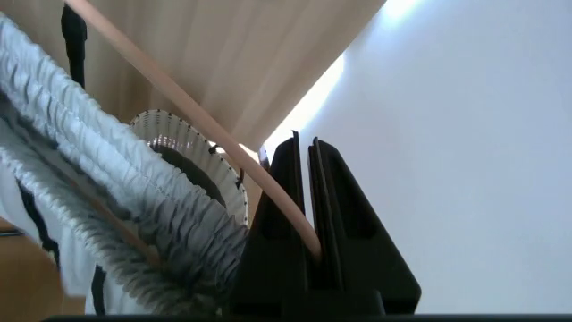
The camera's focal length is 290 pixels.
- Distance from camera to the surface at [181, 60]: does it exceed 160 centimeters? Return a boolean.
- False
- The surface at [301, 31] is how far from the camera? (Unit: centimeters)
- That's 91.9 centimeters.
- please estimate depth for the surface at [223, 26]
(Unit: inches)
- Estimated at 33.2 inches.
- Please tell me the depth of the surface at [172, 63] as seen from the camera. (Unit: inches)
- The surface at [172, 63] sits about 36.4 inches away.
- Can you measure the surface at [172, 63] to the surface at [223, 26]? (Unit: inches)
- It's about 8.4 inches.
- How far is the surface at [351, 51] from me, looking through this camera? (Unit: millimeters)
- Roughly 977 millimeters.
